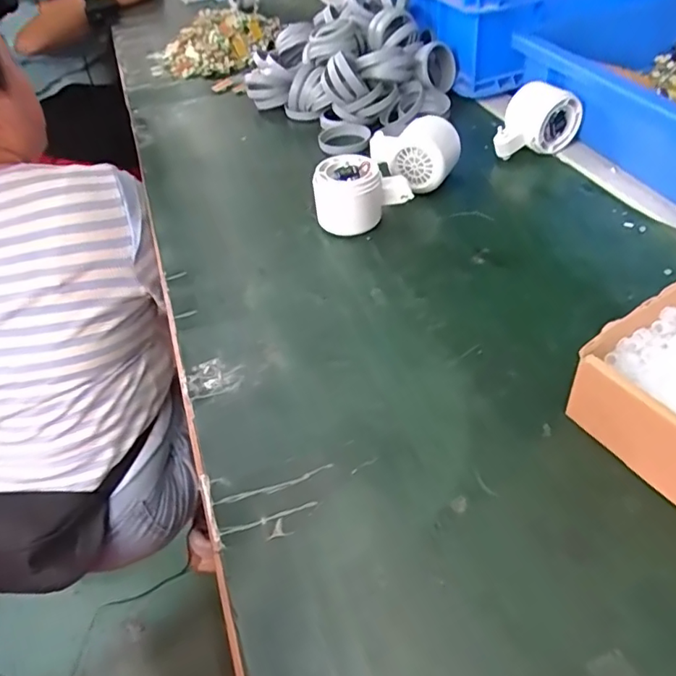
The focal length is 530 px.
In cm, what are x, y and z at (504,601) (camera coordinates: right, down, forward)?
(8.0, 12.6, 25.4)

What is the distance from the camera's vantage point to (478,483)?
0.299m

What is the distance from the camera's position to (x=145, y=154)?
0.626m

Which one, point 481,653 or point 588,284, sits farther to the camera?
point 588,284

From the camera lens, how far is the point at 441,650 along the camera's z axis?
24.3cm

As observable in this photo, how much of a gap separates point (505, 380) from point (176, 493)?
0.604 metres

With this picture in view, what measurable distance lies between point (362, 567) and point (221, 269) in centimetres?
28.1

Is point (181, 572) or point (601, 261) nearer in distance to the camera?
point (601, 261)

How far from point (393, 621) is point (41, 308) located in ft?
1.858

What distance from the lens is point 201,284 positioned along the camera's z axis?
451 millimetres

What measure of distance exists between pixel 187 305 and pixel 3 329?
13.33 inches

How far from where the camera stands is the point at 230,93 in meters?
0.746

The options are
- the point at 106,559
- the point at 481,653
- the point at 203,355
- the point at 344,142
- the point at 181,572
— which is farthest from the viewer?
the point at 181,572

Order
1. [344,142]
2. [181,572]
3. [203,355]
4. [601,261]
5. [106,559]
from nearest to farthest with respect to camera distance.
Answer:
[203,355] → [601,261] → [344,142] → [106,559] → [181,572]

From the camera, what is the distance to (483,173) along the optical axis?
558 mm

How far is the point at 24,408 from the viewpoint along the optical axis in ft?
2.163

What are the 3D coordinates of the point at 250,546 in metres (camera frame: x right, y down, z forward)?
(-0.046, 0.109, 0.278)

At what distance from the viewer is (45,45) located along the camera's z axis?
108.1cm

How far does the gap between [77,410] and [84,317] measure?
0.405 ft

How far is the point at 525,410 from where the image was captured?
0.331m

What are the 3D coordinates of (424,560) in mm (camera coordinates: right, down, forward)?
(44, 113, 271)

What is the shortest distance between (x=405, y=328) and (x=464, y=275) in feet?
0.259

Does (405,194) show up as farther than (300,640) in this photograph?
Yes
